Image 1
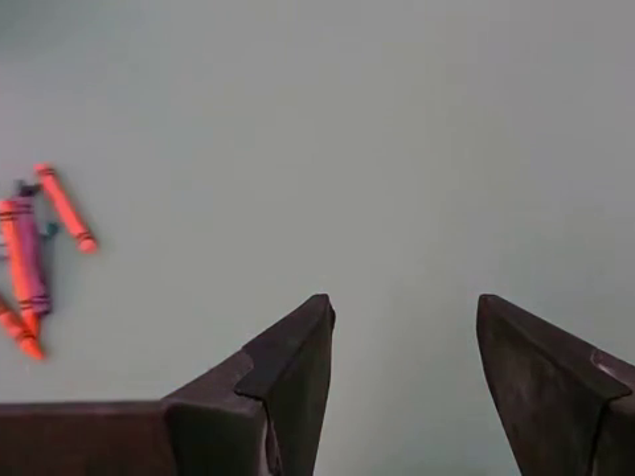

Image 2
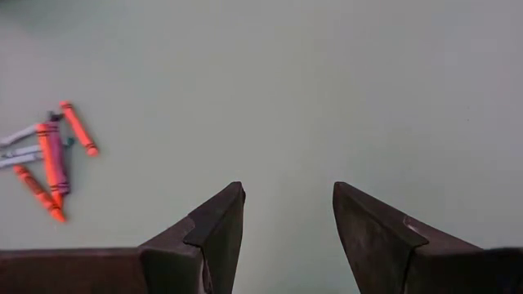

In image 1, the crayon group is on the left.
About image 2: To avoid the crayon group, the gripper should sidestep right.
